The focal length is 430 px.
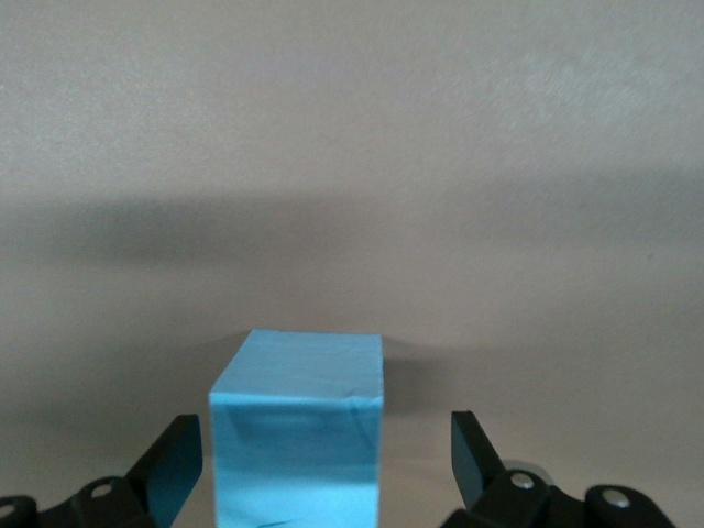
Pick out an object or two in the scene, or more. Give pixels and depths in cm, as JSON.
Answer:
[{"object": "blue block", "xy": [297, 435], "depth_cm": 14.2}]

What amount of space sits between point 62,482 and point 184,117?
7.94 inches

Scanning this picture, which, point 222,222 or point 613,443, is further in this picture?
point 613,443

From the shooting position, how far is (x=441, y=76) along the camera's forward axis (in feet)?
0.560

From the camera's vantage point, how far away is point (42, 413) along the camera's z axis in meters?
0.215

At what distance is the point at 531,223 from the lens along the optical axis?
0.183 meters

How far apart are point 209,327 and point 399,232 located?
0.099 meters

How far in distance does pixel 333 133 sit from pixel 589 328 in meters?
0.144

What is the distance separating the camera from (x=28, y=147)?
0.183m

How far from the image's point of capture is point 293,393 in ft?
0.474

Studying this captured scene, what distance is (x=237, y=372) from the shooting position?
0.159 metres

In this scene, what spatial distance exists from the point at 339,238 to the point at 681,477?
20.8 centimetres

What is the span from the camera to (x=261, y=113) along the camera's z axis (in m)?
0.176

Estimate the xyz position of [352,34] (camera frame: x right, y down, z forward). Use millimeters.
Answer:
(-1, -92, 168)

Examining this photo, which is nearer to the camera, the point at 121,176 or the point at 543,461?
the point at 121,176

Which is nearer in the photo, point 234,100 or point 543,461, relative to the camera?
point 234,100

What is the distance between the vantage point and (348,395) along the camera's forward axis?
0.475ft

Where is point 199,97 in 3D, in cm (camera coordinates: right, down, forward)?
(-6.4, -7.0, 17.5)
